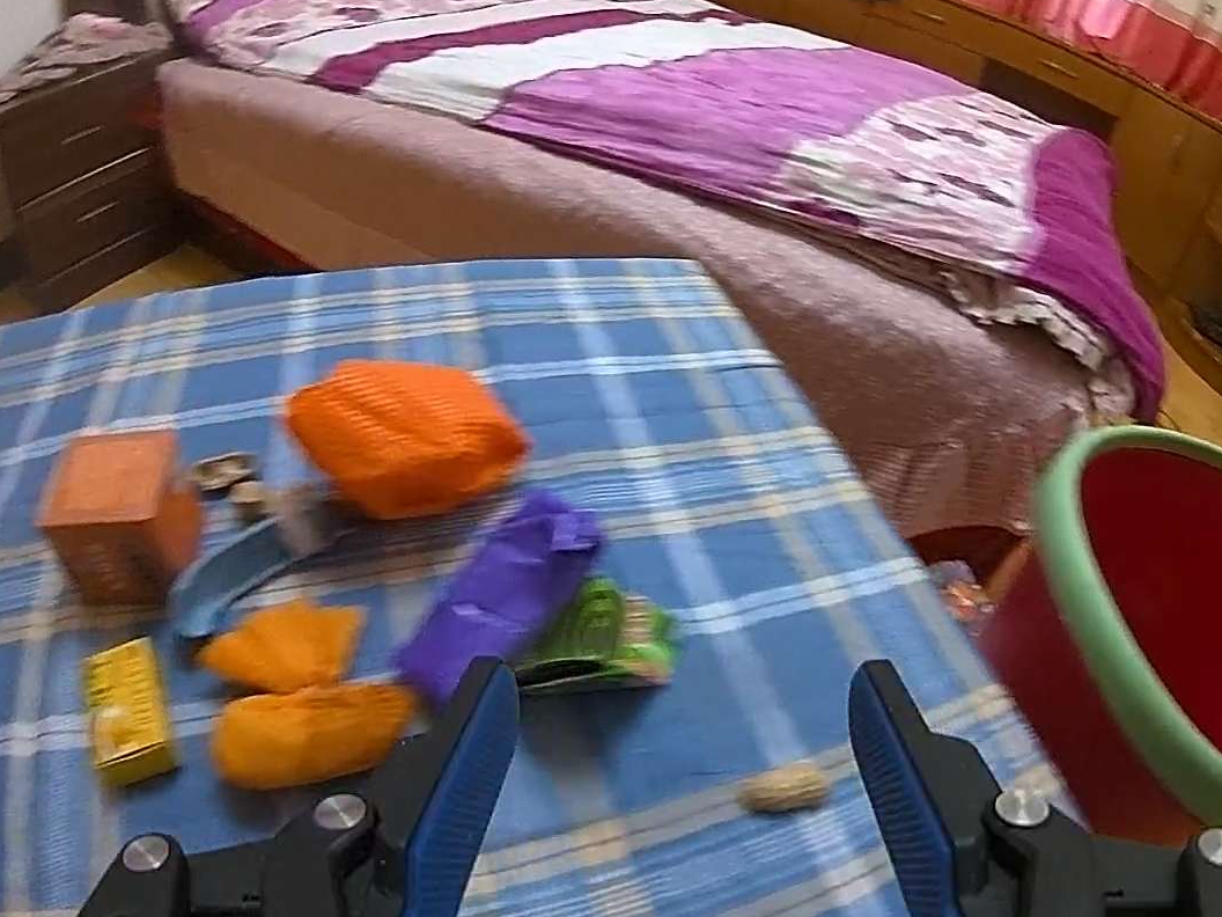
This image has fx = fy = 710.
Q: Can you estimate how wide the purple bag actually is? In centimeters, please. Just the number.
A: 3.1
Q: what is distance of the purple quilt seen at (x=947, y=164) to the camera
In centimeters, please. Just the number.
A: 97.7
